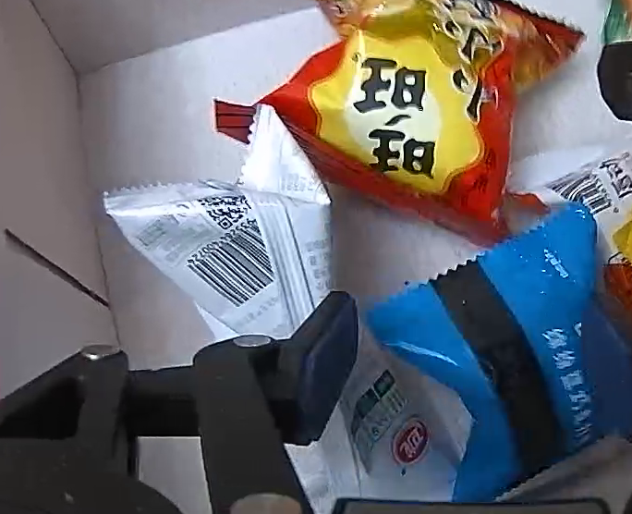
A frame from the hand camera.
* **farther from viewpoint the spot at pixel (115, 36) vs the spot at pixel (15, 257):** spot at pixel (115, 36)
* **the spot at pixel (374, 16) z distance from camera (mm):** 190
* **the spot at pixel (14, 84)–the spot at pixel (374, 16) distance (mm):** 111
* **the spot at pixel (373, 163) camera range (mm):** 196
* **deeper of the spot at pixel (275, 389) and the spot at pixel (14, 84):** spot at pixel (14, 84)
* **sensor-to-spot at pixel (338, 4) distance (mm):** 218
